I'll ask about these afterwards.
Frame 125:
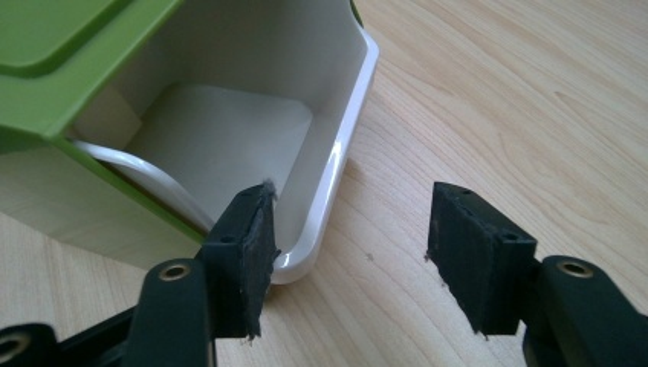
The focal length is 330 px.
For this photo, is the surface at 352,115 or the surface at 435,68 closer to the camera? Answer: surface at 352,115
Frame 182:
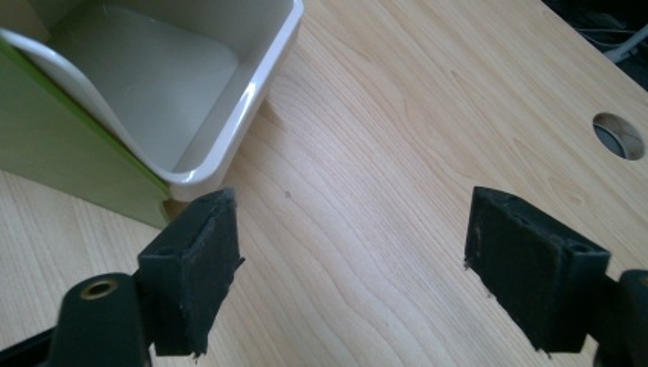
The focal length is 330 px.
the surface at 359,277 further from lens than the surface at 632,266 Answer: no
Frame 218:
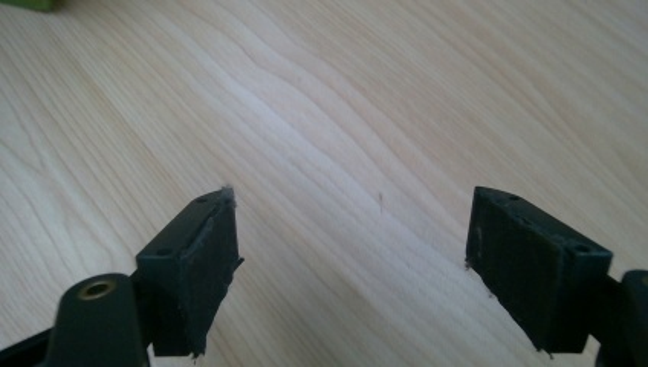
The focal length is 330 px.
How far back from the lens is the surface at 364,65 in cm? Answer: 19.5
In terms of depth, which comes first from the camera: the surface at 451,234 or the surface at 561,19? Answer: surface at 451,234
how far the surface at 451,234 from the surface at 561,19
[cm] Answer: 20.3
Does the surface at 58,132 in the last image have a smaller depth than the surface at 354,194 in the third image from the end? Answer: yes
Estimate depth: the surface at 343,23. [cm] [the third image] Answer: 20.4
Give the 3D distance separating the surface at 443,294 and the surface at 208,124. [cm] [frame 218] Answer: 13.8
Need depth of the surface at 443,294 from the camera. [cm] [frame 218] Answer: 15.2
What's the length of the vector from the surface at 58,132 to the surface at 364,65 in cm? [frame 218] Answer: 15.8
